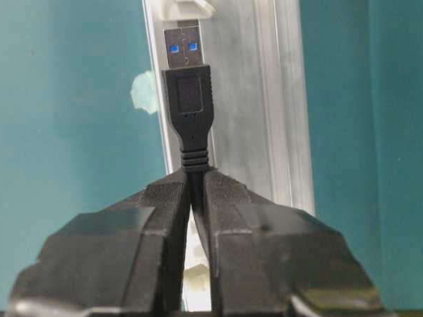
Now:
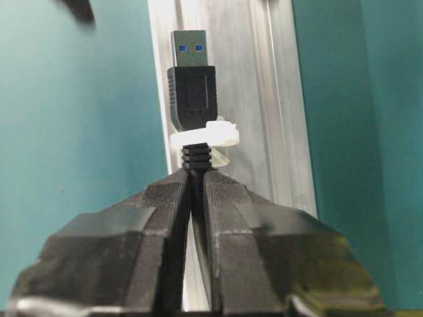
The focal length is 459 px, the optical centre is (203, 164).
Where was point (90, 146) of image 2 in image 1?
[61, 1]
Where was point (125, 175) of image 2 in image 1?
[101, 34]
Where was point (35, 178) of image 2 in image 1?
[3, 37]
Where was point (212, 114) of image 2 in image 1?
moved
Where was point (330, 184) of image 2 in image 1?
[318, 47]
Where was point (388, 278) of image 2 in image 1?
[369, 144]
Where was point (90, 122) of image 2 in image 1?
out of view
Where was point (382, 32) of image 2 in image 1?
out of view
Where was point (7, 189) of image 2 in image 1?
out of view
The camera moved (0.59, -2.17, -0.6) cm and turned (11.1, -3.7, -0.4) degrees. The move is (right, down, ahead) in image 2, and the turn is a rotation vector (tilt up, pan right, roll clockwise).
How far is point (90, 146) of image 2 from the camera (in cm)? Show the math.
Same point in image 1: (61, 1)
Lens distortion: small
With the camera's turn undone = (61, 1) rotated by (-11.1, 3.7, 0.4) degrees = (100, 97)
Disparity in y = 97 - 146 = -49 px
Pixels from centre = 97 - 164 = -67 px
Depth = (focal length · move down - pixels from centre · move ahead) / disparity = (459 · (-2.17) - (-67) · (-0.6)) / (-49) = (-996.03 - 40.2) / (-49) = -1036.23 / (-49) = 21.1 cm
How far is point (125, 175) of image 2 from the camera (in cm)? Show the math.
Same point in image 1: (101, 34)
Lens distortion: small
With the camera's turn undone = (101, 34) rotated by (-11.1, 3.7, 0.4) degrees = (135, 127)
Disparity in y = 127 - 175 = -48 px
Pixels from centre = 127 - 164 = -37 px
Depth = (focal length · move down - pixels from centre · move ahead) / disparity = (459 · (-2.17) - (-37) · (-0.6)) / (-48) = (-996.03 - 22.2) / (-48) = -1018.23 / (-48) = 21.2 cm
